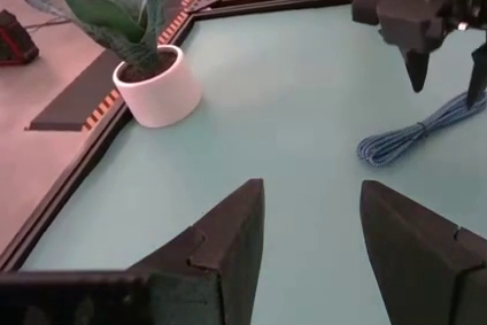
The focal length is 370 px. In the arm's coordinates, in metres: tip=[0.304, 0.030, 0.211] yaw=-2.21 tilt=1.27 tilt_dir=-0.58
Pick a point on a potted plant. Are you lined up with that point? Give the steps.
Potted plant: pixel (114, 7)
Going straight down, the gripper lands: below the picture
Gap right in the picture ≈ -0.199 m
Gap up in the picture ≈ 0.329 m
Picture right, in the arm's axes = (cos(yaw), sin(yaw)) = (cos(-2.21), sin(-2.21)) = (-0.597, -0.803)
Picture up, in the arm's axes = (-sin(yaw), cos(yaw)) = (0.803, -0.597)
Move = gap right × picture right + gap up × picture up = -0.199 × (-0.597, -0.803) + 0.329 × (0.803, -0.597) = (0.383, -0.037) m
New position = tip + move = (0.304, 0.030) + (0.383, -0.037) = (0.687, -0.007) m
Distance to move = √(0.383² + (-0.037)²) = 0.385 m
Lined up (within 0.02 m)? 0.385 ≥ 0.02, so no
